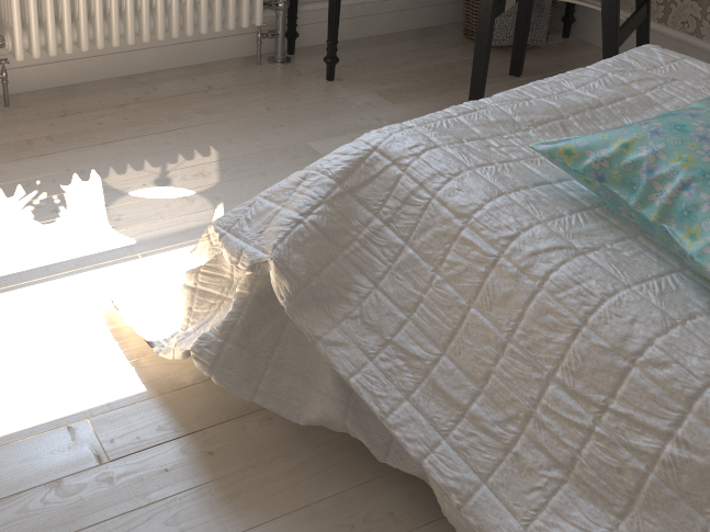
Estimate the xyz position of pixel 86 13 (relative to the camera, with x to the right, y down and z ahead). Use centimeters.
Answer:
(-76, -71, 263)

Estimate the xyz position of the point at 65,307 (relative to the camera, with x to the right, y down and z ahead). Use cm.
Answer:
(-58, 9, 194)

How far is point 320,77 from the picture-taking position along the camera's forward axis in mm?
3059

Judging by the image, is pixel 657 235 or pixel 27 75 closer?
pixel 657 235

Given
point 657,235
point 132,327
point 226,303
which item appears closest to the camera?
point 657,235

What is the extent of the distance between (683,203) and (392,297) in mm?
433

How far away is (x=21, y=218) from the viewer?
2.21 meters

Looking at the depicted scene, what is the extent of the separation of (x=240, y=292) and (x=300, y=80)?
5.09 ft

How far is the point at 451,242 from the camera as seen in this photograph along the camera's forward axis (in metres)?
1.40

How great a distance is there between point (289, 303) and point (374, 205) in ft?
0.66

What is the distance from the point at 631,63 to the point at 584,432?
85cm

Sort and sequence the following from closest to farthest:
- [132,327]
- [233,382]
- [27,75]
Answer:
1. [233,382]
2. [132,327]
3. [27,75]

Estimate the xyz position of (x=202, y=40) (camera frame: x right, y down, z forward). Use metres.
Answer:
(-0.49, -0.73, 3.06)

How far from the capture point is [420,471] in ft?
5.05

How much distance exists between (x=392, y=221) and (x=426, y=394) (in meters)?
0.27

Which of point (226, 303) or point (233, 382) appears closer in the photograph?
point (233, 382)

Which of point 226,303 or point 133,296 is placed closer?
point 226,303

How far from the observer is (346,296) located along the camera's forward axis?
150 cm

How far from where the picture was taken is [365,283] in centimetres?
150

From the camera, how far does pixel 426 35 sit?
3460mm

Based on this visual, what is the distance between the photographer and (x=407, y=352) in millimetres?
1420

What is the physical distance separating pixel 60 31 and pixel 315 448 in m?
1.58

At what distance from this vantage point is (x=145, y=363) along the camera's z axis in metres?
1.81
